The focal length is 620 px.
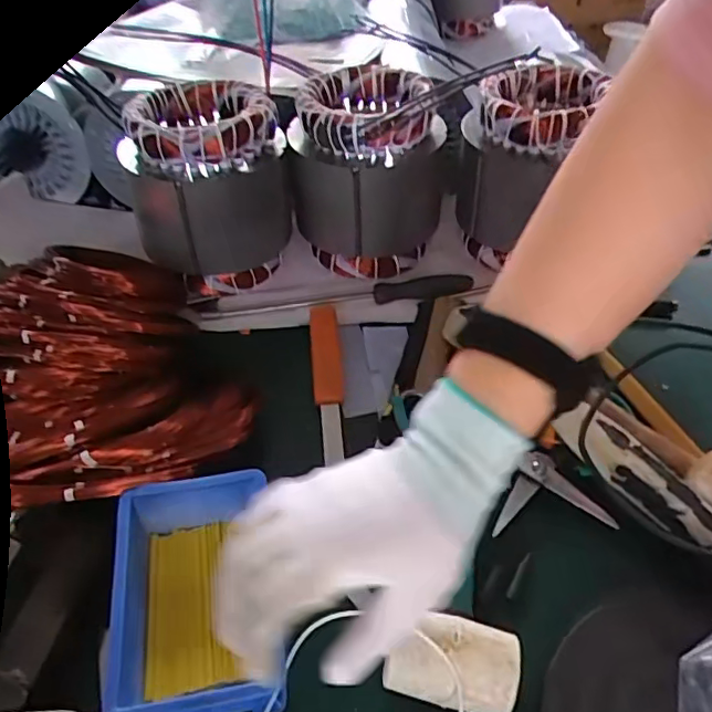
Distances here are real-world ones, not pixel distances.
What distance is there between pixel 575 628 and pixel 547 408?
0.578ft

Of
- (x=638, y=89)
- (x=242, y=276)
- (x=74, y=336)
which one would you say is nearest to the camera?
(x=638, y=89)

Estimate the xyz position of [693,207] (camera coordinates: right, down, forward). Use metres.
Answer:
(0.160, -0.071, 0.295)

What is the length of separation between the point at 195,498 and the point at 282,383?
154 millimetres

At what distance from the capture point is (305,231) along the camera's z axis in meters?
0.65

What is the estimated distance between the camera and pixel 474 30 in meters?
1.29

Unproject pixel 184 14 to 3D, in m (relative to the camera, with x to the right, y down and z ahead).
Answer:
(-0.250, -0.495, 0.902)

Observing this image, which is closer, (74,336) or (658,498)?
(658,498)

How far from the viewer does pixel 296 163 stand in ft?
1.98

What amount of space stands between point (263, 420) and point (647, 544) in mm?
306

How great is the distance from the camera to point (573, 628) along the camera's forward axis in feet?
1.32

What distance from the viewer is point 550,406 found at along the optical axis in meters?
0.32

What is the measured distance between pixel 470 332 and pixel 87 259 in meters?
0.41

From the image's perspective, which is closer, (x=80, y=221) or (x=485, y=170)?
(x=485, y=170)

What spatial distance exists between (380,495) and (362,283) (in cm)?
39.3

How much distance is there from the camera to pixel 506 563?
43.3 centimetres

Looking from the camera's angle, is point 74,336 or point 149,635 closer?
point 149,635

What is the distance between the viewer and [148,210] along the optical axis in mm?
614

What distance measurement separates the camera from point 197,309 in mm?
638

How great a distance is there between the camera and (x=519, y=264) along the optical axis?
1.073 feet

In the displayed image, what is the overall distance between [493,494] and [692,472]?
0.727ft

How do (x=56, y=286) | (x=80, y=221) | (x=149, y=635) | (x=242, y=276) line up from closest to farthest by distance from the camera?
(x=149, y=635) → (x=56, y=286) → (x=242, y=276) → (x=80, y=221)

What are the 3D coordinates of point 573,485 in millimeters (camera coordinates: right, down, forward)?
(166, 99, 474)
